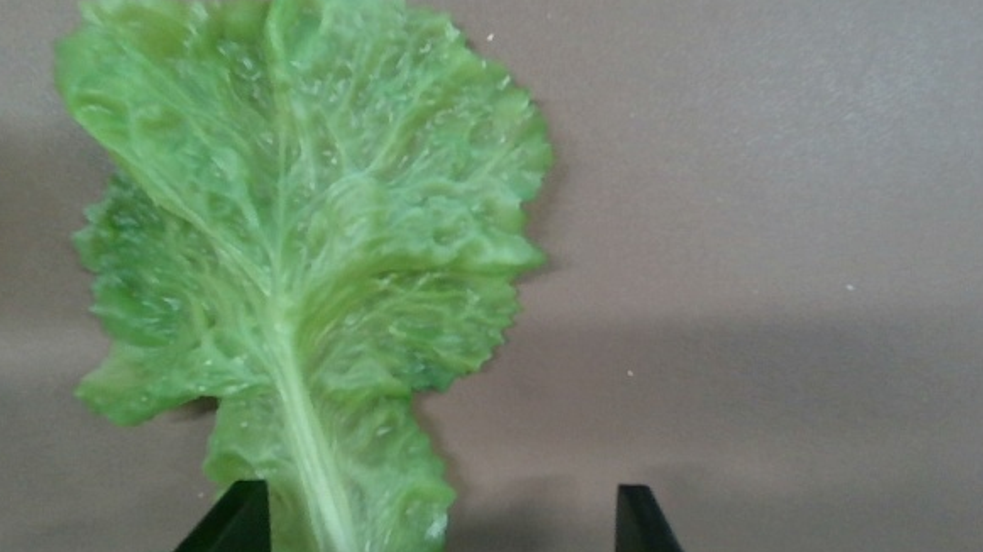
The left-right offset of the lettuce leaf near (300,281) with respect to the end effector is 0.032 m to the left.
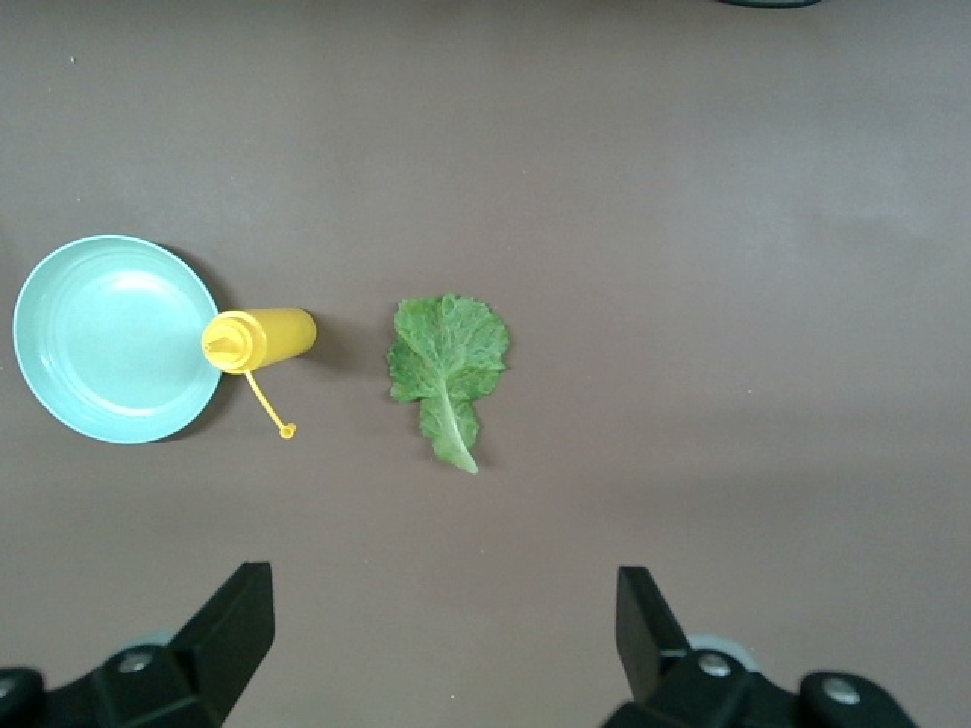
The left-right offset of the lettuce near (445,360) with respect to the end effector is 0.027 m to the left.
